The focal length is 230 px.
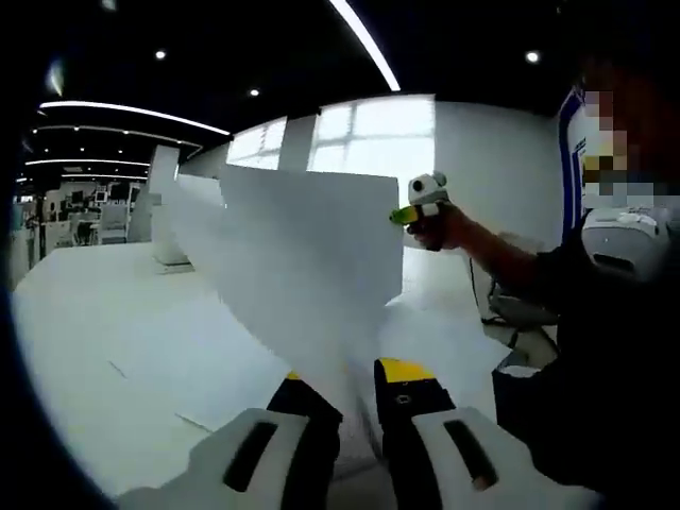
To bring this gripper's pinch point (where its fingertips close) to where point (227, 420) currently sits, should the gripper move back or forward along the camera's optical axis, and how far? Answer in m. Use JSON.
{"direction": "back", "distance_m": 0.028}

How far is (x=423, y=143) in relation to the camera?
7.670 feet

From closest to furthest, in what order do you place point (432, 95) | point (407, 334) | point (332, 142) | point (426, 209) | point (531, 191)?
point (407, 334), point (426, 209), point (531, 191), point (432, 95), point (332, 142)

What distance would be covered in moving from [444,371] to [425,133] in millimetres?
2754

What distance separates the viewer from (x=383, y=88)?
243.8 centimetres

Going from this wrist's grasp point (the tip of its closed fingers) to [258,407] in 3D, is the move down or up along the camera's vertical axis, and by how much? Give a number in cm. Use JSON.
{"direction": "down", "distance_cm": 5.4}

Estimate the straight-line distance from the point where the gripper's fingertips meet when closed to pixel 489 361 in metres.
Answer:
0.180

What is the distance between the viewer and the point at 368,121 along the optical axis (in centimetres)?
261.9

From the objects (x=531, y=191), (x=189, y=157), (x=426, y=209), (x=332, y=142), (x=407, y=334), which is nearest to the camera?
(x=407, y=334)

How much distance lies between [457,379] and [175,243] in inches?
23.42

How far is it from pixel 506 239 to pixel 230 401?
1.816m

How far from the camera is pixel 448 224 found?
41.9 centimetres

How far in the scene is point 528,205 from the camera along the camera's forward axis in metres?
1.829

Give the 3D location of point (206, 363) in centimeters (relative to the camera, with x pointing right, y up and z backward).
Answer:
(-12.9, -9.4, -14.6)

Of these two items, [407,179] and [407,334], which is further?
[407,179]

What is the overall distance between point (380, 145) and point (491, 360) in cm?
281.7

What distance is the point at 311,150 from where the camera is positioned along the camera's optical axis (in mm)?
2979

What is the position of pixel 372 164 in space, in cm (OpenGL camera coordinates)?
(21.4, 113.9, -264.1)

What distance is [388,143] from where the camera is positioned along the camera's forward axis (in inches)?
99.53

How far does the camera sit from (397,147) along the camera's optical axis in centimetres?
248.1

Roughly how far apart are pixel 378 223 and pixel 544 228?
2.471 meters

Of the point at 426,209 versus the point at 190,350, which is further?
the point at 426,209

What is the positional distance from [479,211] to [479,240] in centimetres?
207.2

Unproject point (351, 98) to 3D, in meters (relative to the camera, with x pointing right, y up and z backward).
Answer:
(-0.060, 2.248, -2.641)

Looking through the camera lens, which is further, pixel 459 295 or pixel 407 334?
pixel 459 295

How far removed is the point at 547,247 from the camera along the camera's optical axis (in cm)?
173.0

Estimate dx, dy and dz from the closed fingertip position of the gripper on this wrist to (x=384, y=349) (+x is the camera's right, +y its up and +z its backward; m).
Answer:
(0.033, -0.050, -0.101)
